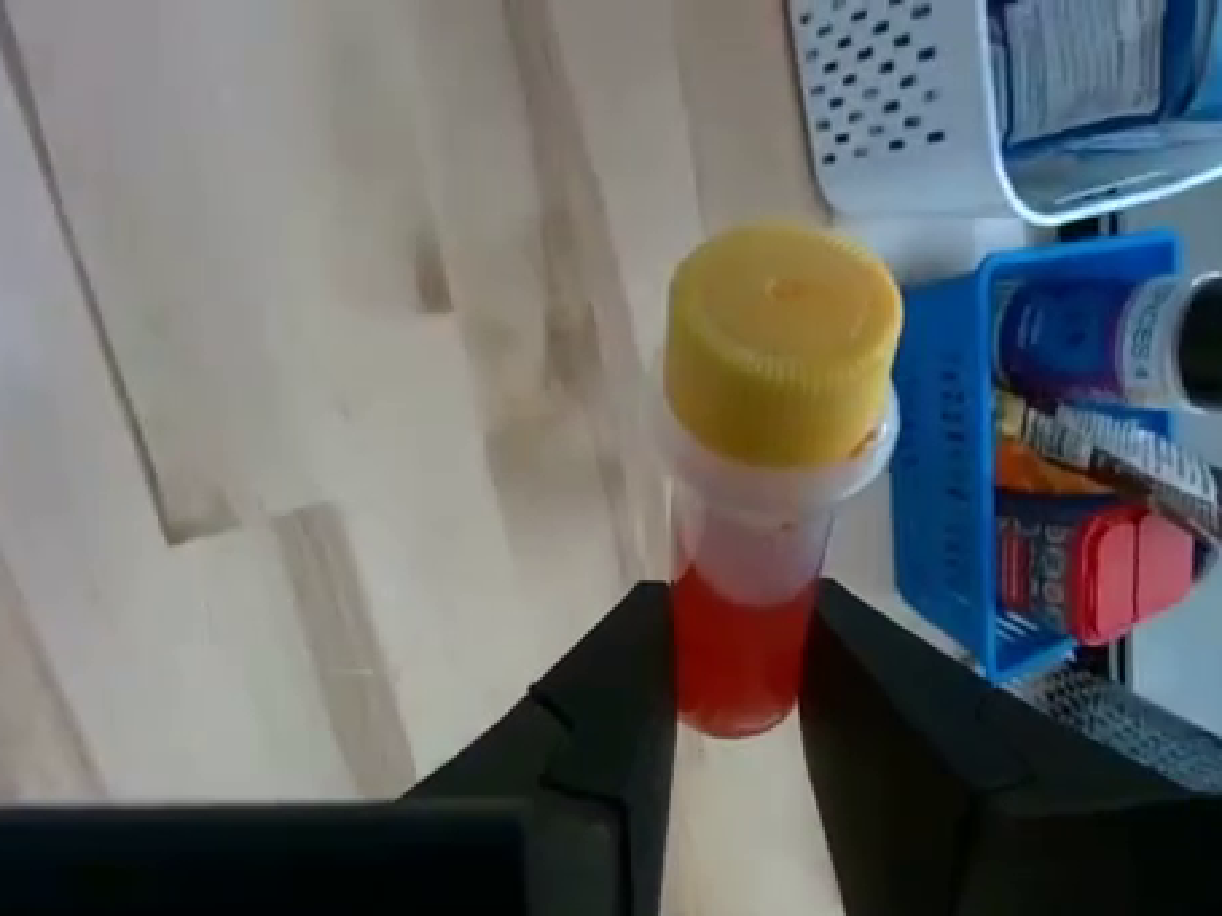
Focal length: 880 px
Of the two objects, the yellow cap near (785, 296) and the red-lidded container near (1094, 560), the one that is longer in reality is the red-lidded container.
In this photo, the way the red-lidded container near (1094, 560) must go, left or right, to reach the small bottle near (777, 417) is left.
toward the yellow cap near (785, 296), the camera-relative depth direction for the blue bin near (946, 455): closer
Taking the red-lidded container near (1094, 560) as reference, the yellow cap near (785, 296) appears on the left side in the photo.
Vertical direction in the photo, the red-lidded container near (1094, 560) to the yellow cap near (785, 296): up.
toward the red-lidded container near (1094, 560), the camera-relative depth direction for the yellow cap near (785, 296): farther
